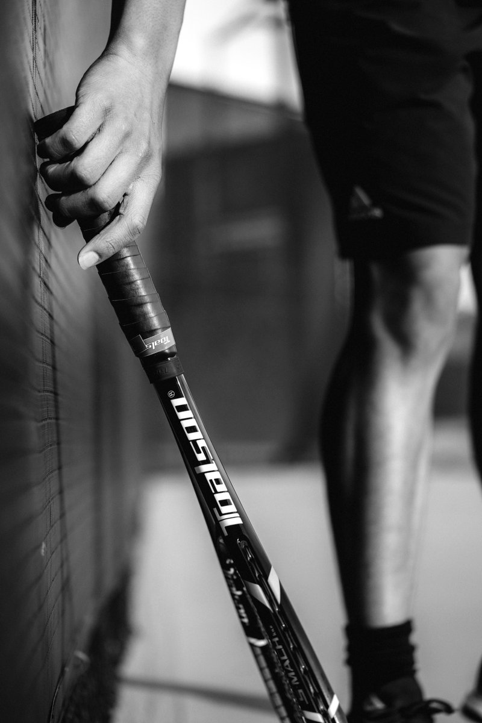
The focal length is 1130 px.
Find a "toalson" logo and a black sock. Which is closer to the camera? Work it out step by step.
"toalson" logo: pixel (207, 467), depth ≈ 87.0 cm
Black sock: pixel (380, 659), depth ≈ 99.8 cm
Comparison: 87.0 < 99.8
Closer to the camera: "toalson" logo
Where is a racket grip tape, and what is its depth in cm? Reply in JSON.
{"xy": [129, 286], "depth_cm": 84.0}
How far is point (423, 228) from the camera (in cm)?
104.7
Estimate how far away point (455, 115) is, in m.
1.066
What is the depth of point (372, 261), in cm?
107.3
